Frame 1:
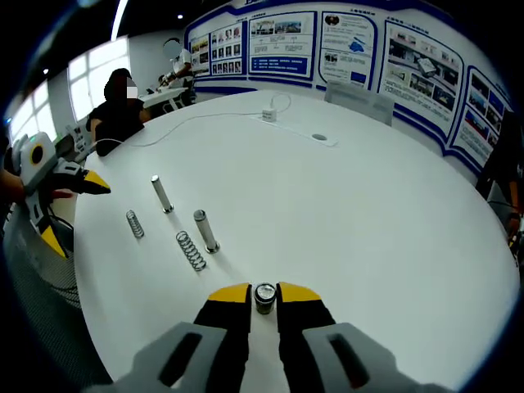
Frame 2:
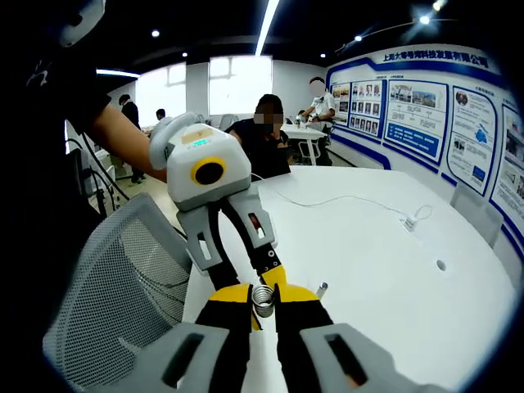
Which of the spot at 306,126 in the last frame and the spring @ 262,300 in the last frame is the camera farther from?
The farther one is the spot at 306,126 in the last frame.

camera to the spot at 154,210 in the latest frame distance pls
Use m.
It's 0.265 m away.

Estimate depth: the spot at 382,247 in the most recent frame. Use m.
Depth: 0.338 m.

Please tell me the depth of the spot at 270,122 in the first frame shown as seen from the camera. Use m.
It's 0.477 m away.

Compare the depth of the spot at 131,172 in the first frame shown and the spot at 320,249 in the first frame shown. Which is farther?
It would be the spot at 131,172 in the first frame shown.

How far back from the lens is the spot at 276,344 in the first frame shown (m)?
0.115 m from the camera.

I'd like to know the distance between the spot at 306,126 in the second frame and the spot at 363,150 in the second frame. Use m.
It comes to 1.309 m.

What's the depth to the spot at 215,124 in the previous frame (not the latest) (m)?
Close to 0.476 m.

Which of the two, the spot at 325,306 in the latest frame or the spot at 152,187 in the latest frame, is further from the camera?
The more distant is the spot at 152,187 in the latest frame.

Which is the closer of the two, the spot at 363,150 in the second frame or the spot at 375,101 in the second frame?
It's the spot at 375,101 in the second frame.

